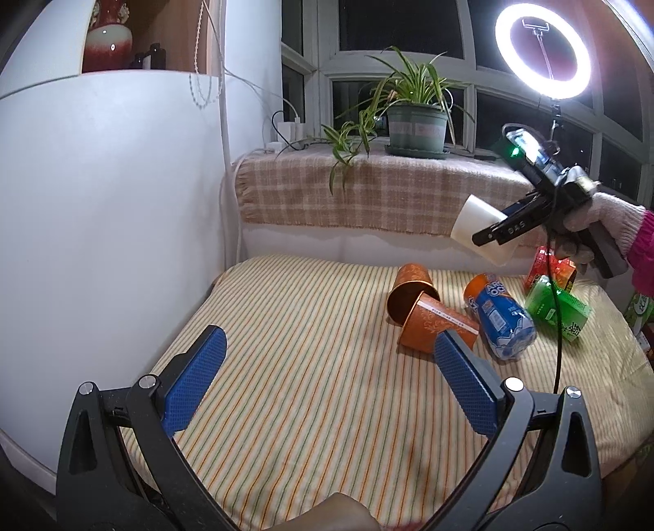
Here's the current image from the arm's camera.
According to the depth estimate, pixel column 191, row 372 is 74 mm from the camera.
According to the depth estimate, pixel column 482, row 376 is 67 mm from the camera.
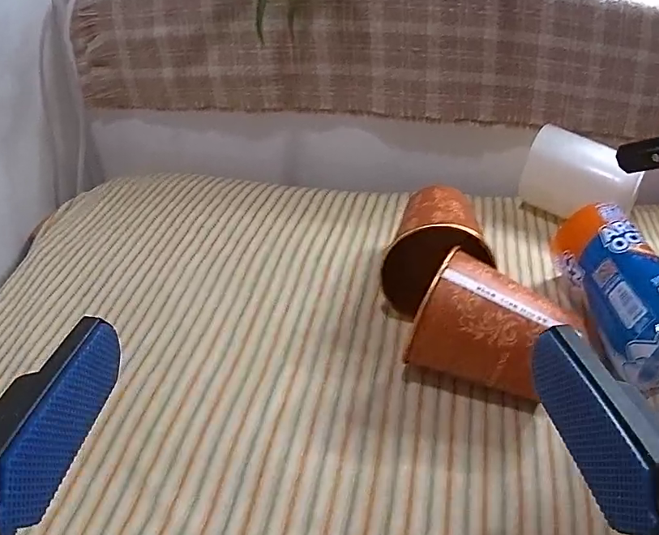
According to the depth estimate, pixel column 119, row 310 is 327 mm from the camera.
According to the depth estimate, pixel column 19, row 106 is 382 mm from the camera.
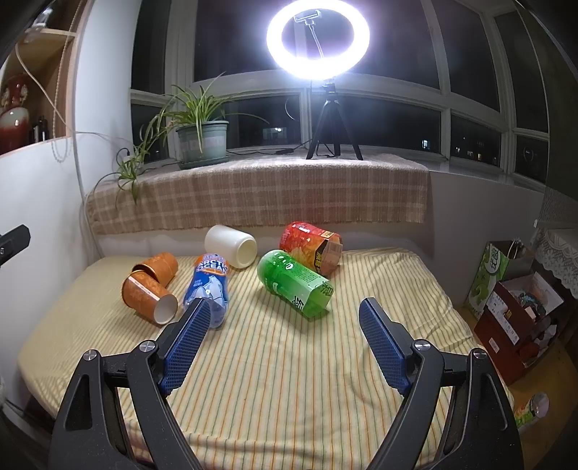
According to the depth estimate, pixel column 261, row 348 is 266 mm from the camera.
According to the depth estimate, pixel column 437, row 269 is 532 mm from the camera.
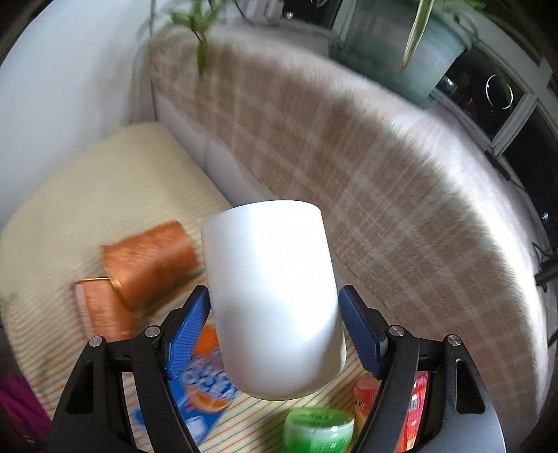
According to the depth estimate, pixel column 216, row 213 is 244 mm from the camera.
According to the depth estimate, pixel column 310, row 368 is 75 mm from the camera.
